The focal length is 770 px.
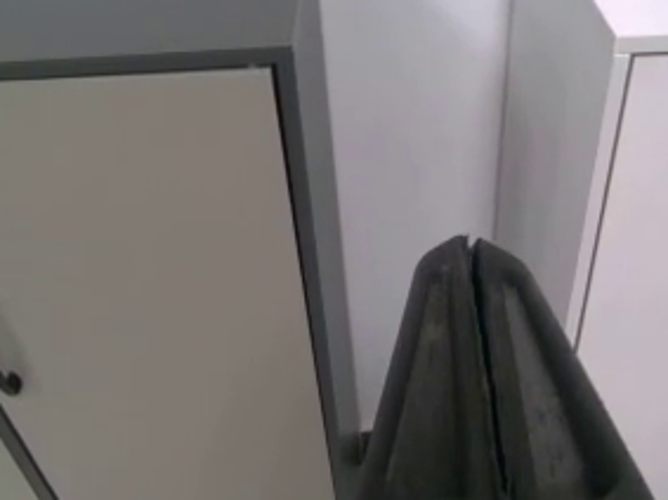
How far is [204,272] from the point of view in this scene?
48.2 cm

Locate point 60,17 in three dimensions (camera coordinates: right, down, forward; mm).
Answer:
(-145, -123, 436)

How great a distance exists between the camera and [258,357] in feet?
1.736

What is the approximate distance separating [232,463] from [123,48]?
0.337m

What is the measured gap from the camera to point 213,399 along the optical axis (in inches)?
21.95

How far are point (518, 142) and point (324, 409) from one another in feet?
0.884

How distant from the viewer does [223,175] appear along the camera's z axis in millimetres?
438

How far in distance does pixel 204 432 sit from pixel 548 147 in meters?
0.326

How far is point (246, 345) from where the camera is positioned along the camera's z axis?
523mm

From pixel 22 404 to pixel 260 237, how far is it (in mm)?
231

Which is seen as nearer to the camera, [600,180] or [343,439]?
[600,180]

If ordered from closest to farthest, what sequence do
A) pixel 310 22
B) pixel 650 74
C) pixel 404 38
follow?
pixel 650 74 → pixel 310 22 → pixel 404 38

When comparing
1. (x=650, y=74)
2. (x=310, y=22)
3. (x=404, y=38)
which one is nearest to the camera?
(x=650, y=74)

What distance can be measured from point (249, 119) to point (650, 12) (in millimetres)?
216

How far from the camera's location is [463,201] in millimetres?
760

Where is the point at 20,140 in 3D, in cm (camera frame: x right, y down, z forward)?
(-16.3, -5.7, 42.6)

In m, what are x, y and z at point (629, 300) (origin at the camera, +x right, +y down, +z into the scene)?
(0.194, 0.033, 0.493)

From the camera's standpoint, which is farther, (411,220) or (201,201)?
(411,220)

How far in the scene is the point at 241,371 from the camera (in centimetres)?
54.0

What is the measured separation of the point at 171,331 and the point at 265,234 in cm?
10.4

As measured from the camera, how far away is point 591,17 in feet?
1.382

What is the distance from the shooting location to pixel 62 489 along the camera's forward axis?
2.049 ft
